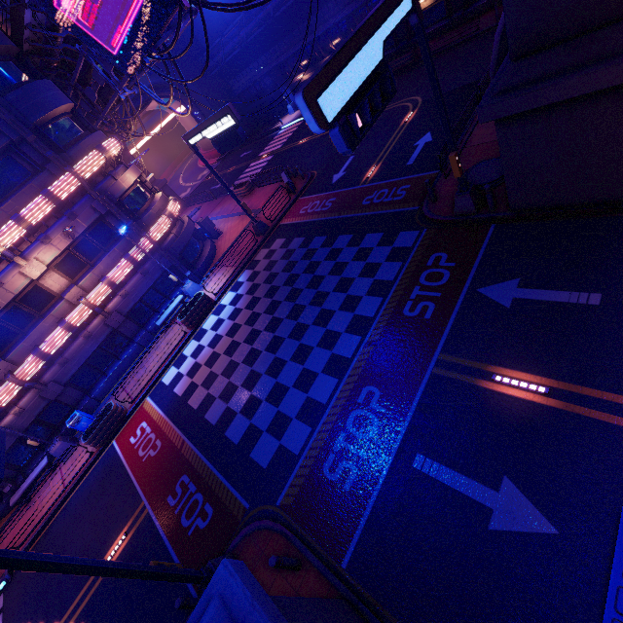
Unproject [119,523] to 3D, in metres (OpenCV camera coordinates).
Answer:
(-7.67, 8.44, 12.42)

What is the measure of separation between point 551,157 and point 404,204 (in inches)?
259

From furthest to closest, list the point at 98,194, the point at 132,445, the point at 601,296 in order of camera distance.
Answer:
1. the point at 98,194
2. the point at 132,445
3. the point at 601,296

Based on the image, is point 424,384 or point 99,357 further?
point 99,357

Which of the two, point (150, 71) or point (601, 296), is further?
point (150, 71)

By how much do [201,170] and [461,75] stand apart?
1752 inches

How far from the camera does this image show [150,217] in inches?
792

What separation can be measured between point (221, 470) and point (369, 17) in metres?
13.8

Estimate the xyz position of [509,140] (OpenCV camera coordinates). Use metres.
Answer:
(5.80, -5.00, 9.12)

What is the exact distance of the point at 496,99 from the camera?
27.2 ft

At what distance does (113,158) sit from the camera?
1881 centimetres

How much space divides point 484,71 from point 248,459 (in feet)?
81.2

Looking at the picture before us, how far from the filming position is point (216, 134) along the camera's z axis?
15.8 meters

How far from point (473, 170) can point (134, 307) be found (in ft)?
68.1

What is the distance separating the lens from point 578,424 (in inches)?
262

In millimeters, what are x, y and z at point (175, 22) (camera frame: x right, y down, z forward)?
(-6614, -14058, 15172)

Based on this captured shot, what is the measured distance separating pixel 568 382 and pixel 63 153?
77.6ft

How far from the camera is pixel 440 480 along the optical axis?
7410 millimetres

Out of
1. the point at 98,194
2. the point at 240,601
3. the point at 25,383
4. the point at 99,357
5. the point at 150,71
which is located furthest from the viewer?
the point at 150,71

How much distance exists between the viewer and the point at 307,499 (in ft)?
29.1

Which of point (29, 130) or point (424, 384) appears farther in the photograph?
point (29, 130)

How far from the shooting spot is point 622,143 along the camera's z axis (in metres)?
7.86

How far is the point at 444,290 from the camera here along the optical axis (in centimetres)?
1068
